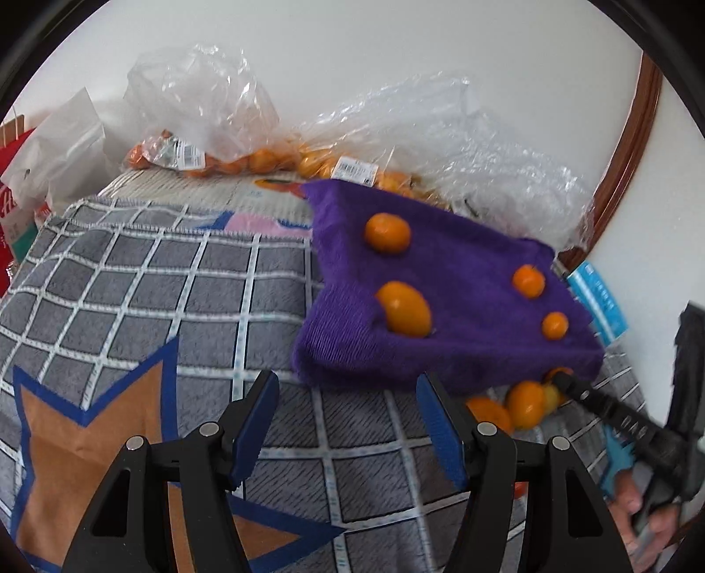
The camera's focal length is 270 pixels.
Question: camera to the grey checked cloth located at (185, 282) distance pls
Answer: 15.9 centimeters.

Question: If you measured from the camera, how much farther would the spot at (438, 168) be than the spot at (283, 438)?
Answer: 23.6 centimeters.

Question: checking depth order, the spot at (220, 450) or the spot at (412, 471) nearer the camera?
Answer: The spot at (220, 450).

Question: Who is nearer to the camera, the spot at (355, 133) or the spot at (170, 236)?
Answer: The spot at (170, 236).

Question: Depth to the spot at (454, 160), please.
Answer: 33.8 centimeters.

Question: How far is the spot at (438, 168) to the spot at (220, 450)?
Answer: 41.4 centimeters.

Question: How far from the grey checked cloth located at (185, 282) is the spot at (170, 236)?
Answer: 6.0 centimeters.

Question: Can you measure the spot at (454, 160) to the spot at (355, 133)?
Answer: 15.1 centimeters.

